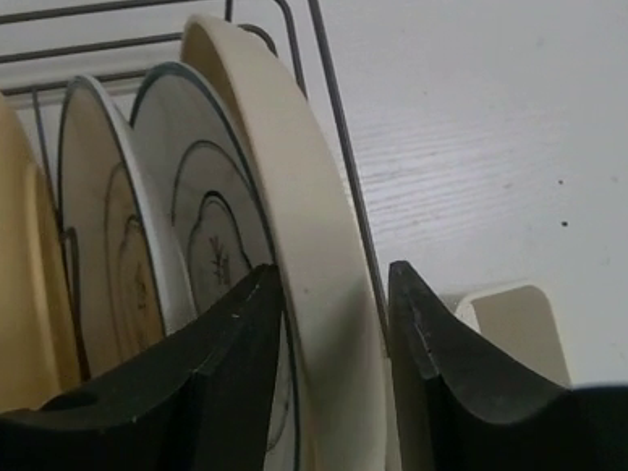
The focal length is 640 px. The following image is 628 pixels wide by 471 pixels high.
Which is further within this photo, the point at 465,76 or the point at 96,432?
the point at 465,76

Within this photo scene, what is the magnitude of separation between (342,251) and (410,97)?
0.761 ft

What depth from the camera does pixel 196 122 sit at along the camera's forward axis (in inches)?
8.25

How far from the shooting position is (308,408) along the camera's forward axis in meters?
0.139

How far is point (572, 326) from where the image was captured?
1.188 feet

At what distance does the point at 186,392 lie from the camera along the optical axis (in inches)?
3.08

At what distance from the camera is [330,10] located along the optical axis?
13.90 inches

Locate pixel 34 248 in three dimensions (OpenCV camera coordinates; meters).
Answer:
(-0.070, 0.003, 0.167)

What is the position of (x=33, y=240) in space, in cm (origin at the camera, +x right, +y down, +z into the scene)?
(-7.1, 0.1, 16.7)

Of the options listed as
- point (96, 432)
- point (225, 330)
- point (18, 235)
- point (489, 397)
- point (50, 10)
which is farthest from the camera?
point (50, 10)

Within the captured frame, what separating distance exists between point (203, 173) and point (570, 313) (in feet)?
0.797

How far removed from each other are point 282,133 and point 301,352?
0.168ft

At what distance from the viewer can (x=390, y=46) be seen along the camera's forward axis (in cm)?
35.7

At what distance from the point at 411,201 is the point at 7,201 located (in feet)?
0.757

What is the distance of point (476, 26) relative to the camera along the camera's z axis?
0.366 meters

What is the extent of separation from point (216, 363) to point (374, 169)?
0.271 metres

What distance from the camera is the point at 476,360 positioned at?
8.7cm

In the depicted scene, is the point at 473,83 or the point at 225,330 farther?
the point at 473,83

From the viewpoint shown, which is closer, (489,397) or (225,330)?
(489,397)

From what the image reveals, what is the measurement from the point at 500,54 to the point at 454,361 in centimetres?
32.0

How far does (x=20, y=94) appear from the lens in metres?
0.326

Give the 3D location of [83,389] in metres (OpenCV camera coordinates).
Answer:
(-0.028, 0.019, 0.082)

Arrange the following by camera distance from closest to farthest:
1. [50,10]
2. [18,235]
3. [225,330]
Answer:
[225,330] < [18,235] < [50,10]
